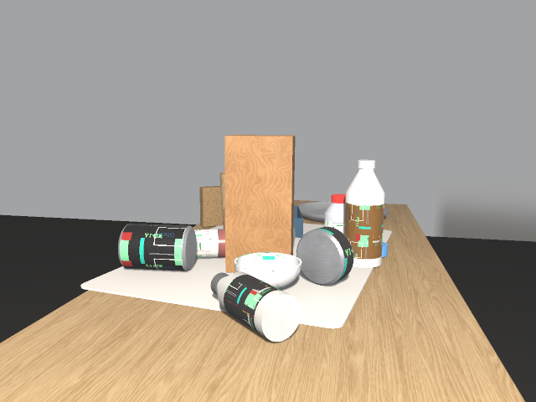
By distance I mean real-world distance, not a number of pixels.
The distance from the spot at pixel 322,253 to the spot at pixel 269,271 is 95 mm.
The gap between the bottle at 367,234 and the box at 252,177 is 91 mm.
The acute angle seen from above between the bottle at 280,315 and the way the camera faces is 35°.
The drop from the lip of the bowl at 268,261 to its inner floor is 34 mm.
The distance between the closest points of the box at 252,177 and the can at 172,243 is 57 mm.
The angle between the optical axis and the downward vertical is 81°.
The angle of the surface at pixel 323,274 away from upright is 0°.
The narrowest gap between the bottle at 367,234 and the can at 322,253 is 88 mm.
